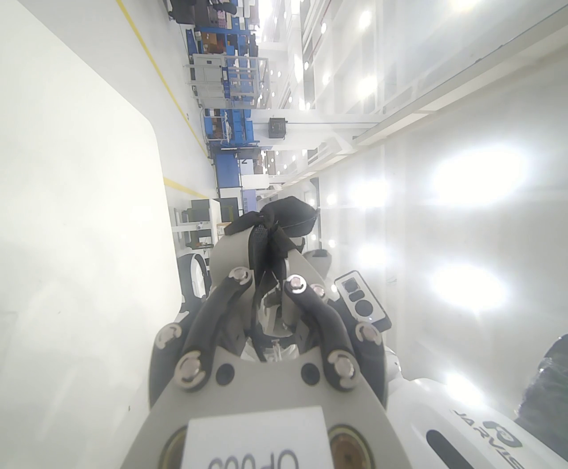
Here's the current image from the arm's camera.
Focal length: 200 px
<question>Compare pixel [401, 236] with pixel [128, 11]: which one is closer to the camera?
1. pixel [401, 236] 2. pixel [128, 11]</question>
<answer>2.</answer>
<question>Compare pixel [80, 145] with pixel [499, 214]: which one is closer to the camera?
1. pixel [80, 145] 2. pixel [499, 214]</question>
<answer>1.</answer>
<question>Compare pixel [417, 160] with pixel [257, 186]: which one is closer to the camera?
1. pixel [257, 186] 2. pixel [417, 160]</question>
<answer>2.</answer>
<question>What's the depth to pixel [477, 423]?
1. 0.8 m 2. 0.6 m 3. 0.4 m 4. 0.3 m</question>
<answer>4.</answer>
